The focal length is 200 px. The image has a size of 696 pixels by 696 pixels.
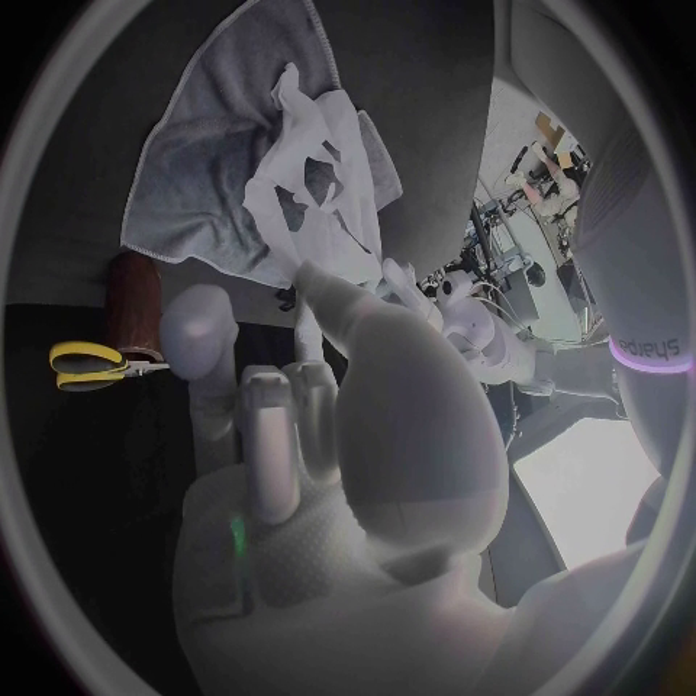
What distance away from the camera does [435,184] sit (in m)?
0.280

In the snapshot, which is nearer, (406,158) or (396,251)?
(406,158)

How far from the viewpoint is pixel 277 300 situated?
422 mm

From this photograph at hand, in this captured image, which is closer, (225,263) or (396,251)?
(225,263)

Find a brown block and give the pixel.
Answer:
(138, 297)

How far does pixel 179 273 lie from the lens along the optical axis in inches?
8.87

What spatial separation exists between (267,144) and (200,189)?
0.082m

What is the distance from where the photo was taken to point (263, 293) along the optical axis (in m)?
0.376

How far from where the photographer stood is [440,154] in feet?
0.729

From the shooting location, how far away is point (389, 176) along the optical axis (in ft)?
0.791

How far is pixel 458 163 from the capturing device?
0.240 meters

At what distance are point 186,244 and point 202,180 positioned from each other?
73 millimetres

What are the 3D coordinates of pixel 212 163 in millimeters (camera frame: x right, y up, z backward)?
(-131, 150, -138)

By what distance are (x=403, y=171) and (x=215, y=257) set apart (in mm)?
298

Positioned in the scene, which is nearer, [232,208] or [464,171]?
[232,208]

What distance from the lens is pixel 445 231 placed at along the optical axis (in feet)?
1.398

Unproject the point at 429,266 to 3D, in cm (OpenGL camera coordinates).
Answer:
(28.8, 21.4, -58.0)

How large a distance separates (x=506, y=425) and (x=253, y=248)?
85.8cm
